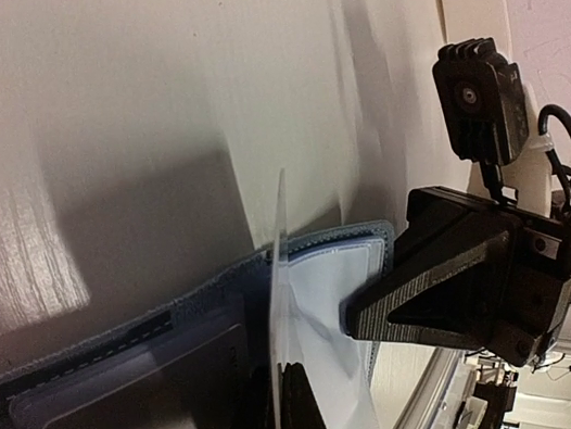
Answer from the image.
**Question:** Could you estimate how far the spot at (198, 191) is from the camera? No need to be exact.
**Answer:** 90 millimetres.

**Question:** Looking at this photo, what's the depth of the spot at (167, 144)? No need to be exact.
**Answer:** 81 millimetres.

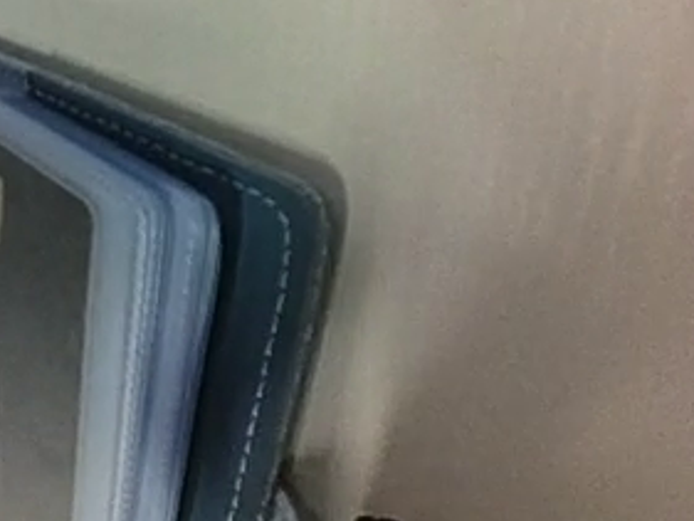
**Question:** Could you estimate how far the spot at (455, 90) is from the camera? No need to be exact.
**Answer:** 83 millimetres.

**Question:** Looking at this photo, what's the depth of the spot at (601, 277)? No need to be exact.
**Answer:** 79 millimetres.

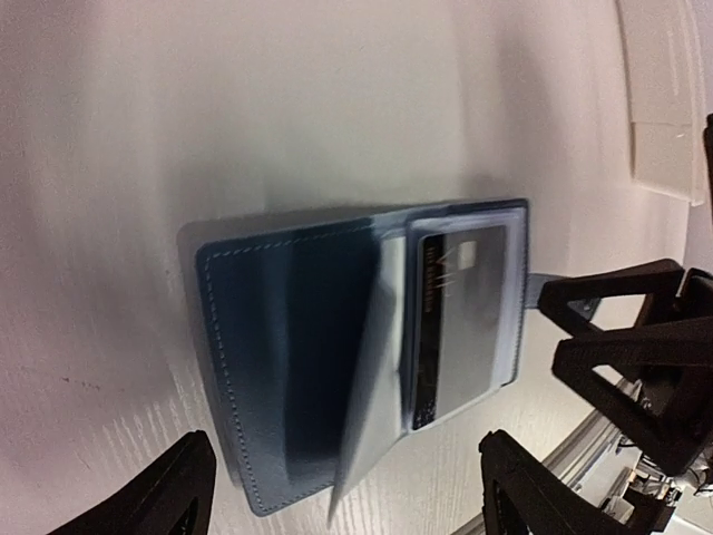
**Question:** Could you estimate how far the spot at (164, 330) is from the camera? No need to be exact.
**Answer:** 105 millimetres.

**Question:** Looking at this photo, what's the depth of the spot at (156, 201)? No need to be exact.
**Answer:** 98 millimetres.

